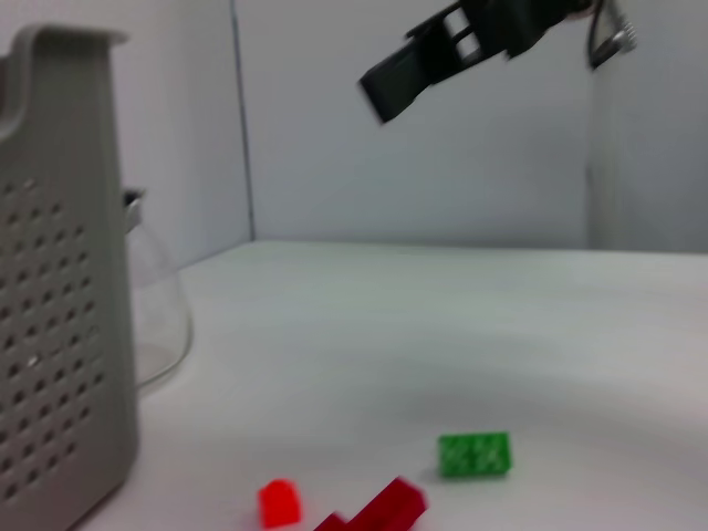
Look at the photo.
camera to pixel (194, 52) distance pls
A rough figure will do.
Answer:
72 cm
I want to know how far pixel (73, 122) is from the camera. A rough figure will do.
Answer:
26 cm
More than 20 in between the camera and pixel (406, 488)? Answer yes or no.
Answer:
No
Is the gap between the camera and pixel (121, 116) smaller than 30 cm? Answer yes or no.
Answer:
No
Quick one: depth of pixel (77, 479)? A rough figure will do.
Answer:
27 cm
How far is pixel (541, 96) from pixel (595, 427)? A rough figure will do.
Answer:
45 cm
